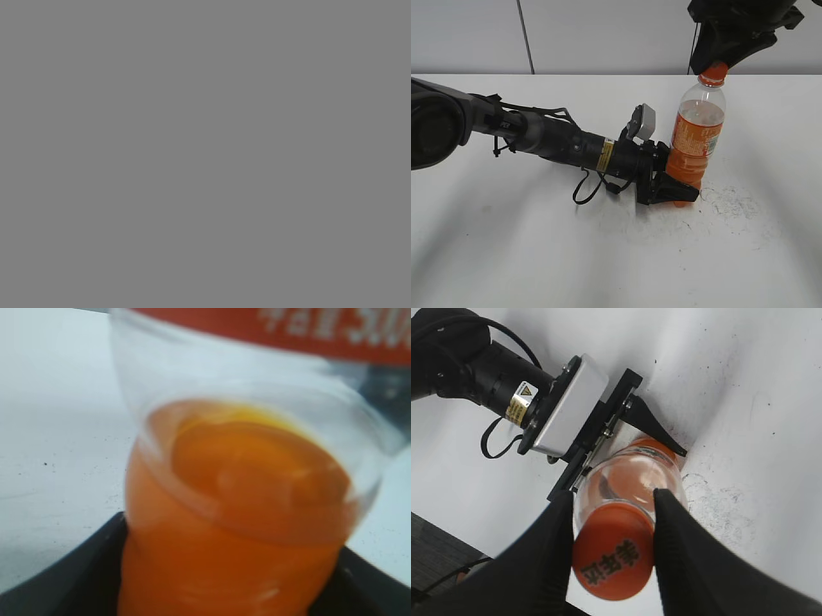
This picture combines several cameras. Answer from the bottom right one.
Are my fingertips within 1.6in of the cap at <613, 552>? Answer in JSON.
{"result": true}
